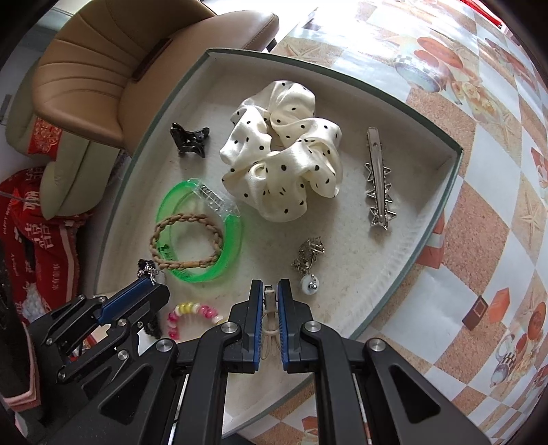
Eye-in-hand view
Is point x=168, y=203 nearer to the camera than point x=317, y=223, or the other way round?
point x=317, y=223
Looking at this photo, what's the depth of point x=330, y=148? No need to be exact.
10 centimeters
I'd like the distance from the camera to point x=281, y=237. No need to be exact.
13 centimeters
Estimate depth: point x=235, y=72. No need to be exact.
14 centimeters
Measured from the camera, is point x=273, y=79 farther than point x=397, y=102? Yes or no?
yes
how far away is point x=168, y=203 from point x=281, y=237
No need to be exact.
9 centimeters
